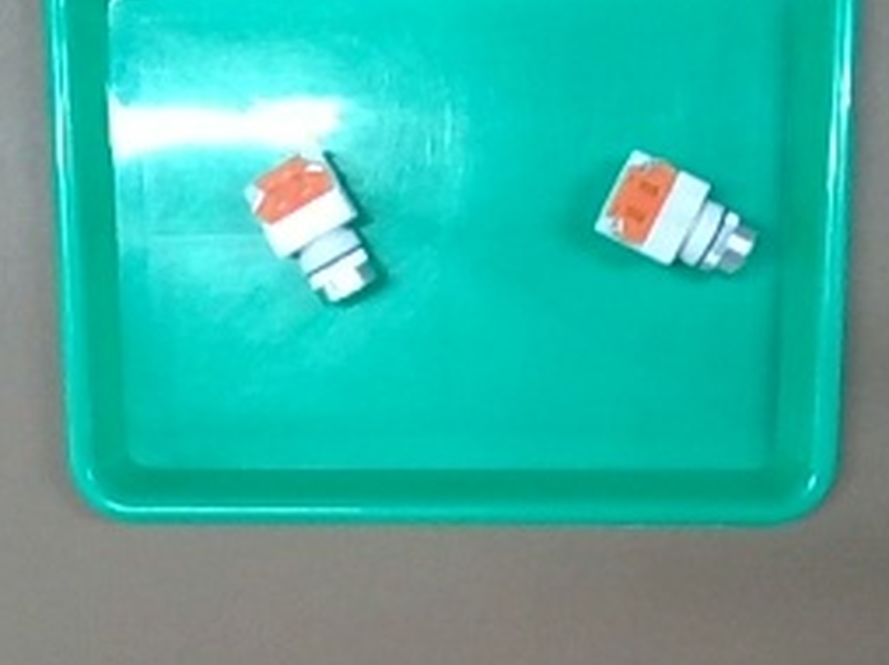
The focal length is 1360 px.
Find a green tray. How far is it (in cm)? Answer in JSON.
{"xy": [530, 372], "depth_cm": 61.1}
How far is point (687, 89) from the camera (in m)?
0.584
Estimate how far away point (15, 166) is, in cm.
60.4
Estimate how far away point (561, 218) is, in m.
0.597
